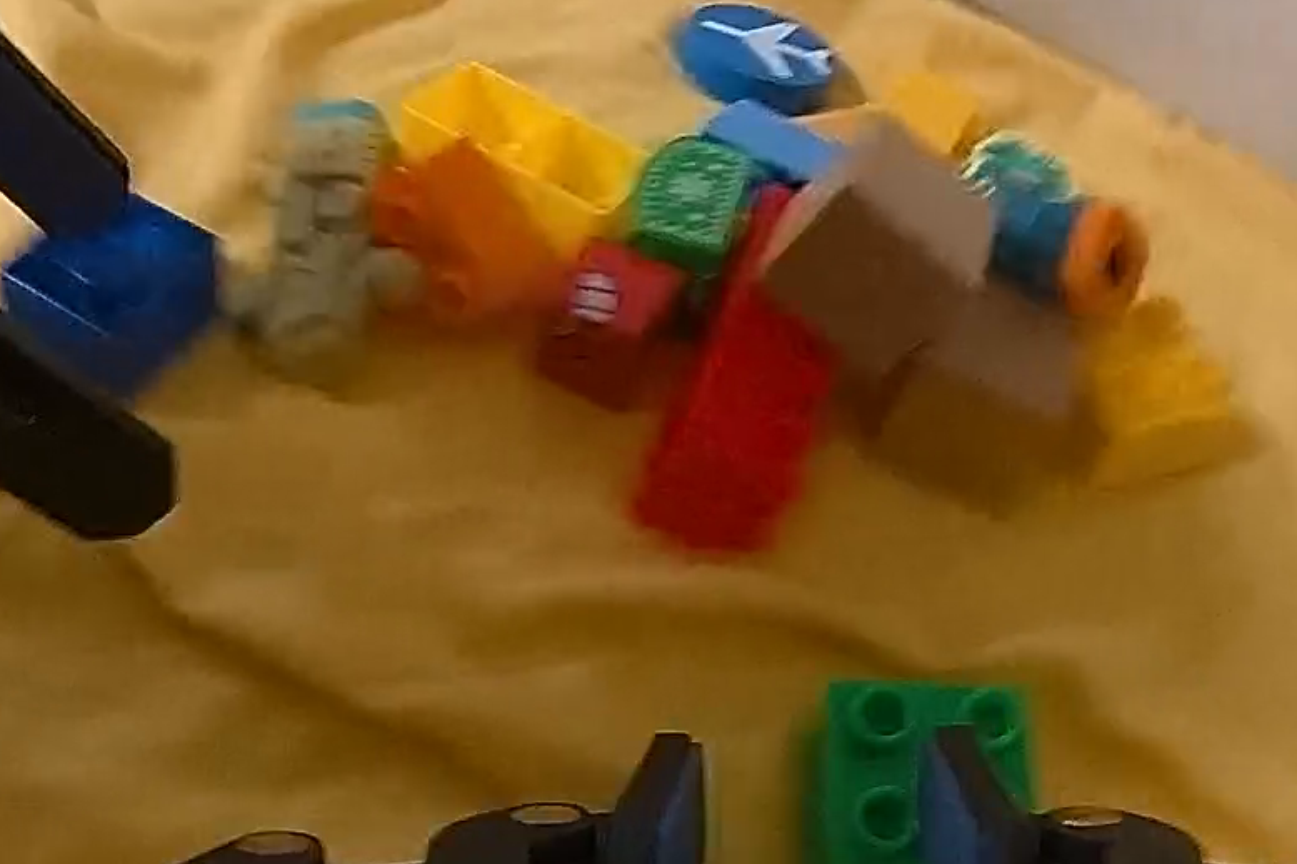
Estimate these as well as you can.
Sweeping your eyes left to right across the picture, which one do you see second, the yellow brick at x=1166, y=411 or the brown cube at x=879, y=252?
The yellow brick
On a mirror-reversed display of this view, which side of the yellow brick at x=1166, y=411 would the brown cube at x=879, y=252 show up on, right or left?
Right
